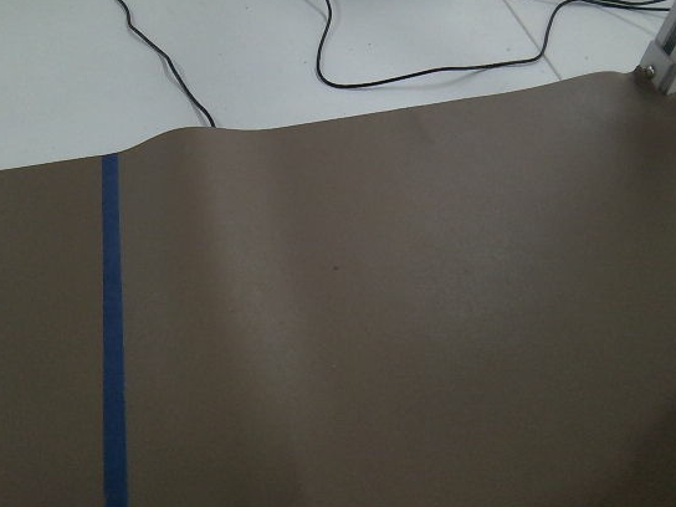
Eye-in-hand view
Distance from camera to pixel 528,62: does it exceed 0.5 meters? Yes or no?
Yes
